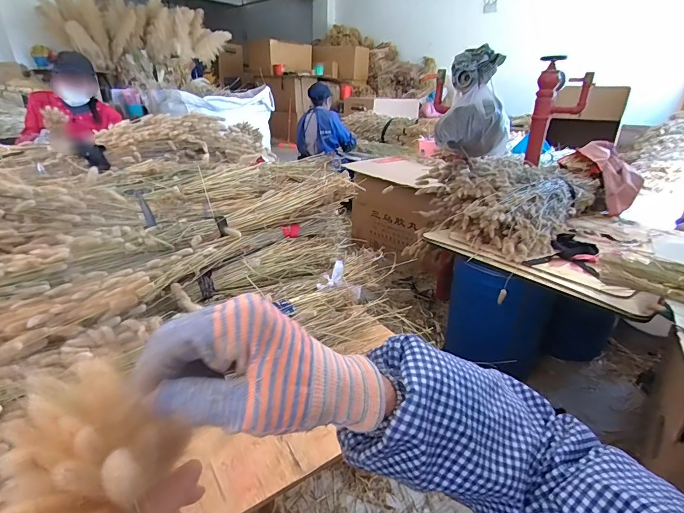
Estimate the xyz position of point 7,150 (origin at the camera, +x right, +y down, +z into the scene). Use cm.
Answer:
(-102.4, -32.4, 114.8)

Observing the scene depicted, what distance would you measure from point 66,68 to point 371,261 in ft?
6.694

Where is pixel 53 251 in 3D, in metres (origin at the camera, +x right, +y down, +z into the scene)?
(-0.504, -0.008, 0.656)

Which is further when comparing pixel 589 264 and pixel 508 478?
pixel 589 264

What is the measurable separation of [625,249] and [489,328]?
61.4cm

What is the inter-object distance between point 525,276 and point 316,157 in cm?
76.5

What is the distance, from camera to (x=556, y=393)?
1.387 m

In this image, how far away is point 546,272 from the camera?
1.213 metres

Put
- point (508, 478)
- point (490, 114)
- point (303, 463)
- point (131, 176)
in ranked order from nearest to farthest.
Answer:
point (508, 478), point (303, 463), point (131, 176), point (490, 114)

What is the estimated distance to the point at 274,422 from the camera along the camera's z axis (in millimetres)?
194

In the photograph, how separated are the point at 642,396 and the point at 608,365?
16.6 cm

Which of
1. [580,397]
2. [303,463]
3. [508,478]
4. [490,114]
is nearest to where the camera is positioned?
[508,478]

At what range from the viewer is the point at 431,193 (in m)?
1.776

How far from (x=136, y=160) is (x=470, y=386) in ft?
4.389

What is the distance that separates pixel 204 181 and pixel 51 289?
0.413m

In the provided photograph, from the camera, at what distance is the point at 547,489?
11.01 inches

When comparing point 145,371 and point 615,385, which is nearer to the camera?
point 145,371

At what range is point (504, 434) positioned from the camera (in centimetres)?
27.7

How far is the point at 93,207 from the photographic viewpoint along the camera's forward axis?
2.552 feet

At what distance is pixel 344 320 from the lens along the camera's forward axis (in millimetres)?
761

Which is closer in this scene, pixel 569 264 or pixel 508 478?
pixel 508 478

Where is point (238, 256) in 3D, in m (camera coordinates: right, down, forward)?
(-0.226, 0.001, 0.818)

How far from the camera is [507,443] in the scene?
0.898 ft
